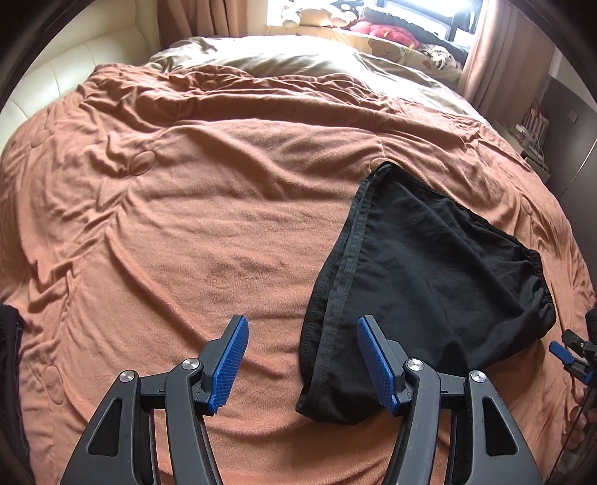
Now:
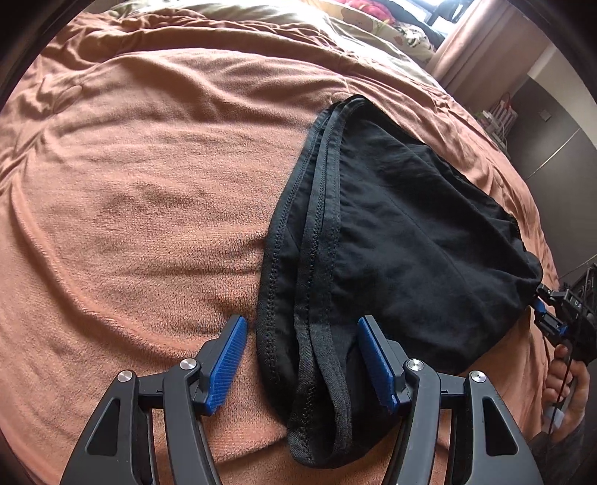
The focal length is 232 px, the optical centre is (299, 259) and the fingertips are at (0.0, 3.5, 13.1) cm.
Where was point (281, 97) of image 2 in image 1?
[330, 171]
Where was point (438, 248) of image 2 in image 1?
[434, 292]
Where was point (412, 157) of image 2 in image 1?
[427, 216]
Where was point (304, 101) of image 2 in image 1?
[348, 173]
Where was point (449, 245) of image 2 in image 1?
[446, 289]
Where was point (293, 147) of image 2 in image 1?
[343, 220]
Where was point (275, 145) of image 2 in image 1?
[330, 220]
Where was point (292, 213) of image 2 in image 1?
[332, 271]
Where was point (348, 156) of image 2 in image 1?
[375, 219]
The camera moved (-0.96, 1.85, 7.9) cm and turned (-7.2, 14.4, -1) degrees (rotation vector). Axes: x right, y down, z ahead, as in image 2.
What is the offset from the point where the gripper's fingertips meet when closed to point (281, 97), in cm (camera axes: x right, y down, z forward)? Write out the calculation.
Same point in image 1: (330, 171)
Lens distortion: too large to triangulate
Depth by eye ~ 20.3 cm
Right of the camera ~ -2.0 cm
Down from the camera ~ -17.4 cm
Offset = (right, down, depth) - fingertips = (-2.0, -17.4, 20.3) - (0.0, 3.5, 13.1) = (-2.0, -20.9, 7.2) cm
Between the fingers? no
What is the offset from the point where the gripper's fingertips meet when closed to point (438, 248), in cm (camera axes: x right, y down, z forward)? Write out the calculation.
Same point in image 1: (434, 292)
Lens distortion: too large to triangulate
Depth by eye ~ 14.6 cm
Right of the camera ~ 10.1 cm
Down from the camera ~ -0.8 cm
Offset = (right, down, depth) - fingertips = (10.1, -0.8, 14.6) - (0.0, 3.5, 13.1) = (10.1, -4.3, 1.5) cm
Between the fingers? no
